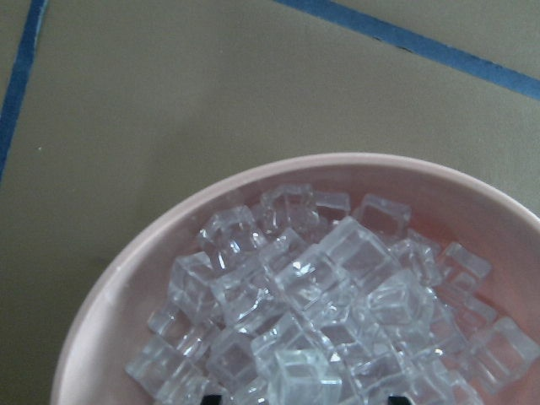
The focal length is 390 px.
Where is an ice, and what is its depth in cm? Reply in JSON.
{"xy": [305, 380], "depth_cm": 14.1}
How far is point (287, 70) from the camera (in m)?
0.21
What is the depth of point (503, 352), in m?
0.17
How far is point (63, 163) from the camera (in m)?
0.22
